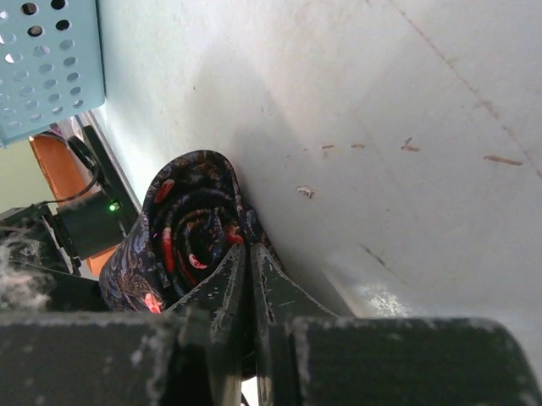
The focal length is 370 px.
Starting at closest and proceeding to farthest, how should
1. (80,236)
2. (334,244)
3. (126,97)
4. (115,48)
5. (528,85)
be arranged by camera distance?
(528,85) < (334,244) < (115,48) < (126,97) < (80,236)

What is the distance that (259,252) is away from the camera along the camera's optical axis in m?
0.123

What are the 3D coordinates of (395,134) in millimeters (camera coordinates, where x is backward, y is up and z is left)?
(-87, 16, -29)

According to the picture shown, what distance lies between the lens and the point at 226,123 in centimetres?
15.0

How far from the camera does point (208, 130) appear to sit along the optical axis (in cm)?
16.5

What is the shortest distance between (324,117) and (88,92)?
0.232 m

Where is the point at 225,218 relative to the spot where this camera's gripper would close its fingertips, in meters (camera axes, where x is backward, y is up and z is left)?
(0.001, 0.012, 0.009)

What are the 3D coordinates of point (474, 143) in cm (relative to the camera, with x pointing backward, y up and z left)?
(-7.3, 1.2, -4.0)

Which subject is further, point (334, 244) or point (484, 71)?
point (334, 244)

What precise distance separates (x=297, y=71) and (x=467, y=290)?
0.235ft

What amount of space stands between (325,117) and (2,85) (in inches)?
8.57

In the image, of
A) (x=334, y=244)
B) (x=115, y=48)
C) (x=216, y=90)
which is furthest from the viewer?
(x=115, y=48)

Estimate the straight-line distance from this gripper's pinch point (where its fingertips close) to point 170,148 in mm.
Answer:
97

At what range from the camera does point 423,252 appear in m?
0.095

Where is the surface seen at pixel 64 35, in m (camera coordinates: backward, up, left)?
(-0.213, 0.102, 0.126)

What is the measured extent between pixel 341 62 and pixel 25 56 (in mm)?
208

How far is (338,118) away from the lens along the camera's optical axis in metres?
0.099

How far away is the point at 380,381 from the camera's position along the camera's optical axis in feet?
0.102

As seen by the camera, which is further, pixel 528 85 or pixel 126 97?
pixel 126 97

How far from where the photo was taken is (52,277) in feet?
0.563

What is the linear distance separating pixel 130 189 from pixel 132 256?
0.245 m

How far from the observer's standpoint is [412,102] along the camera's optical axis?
8.0cm

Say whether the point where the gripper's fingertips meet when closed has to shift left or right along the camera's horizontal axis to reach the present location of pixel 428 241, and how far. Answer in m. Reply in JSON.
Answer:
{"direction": "right", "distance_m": 0.049}

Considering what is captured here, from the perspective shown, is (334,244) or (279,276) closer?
(279,276)

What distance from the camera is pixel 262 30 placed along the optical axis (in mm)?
108

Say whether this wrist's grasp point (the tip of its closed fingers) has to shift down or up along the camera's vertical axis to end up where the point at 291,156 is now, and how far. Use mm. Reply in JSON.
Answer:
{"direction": "up", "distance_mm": 34}

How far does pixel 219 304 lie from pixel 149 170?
21.5cm
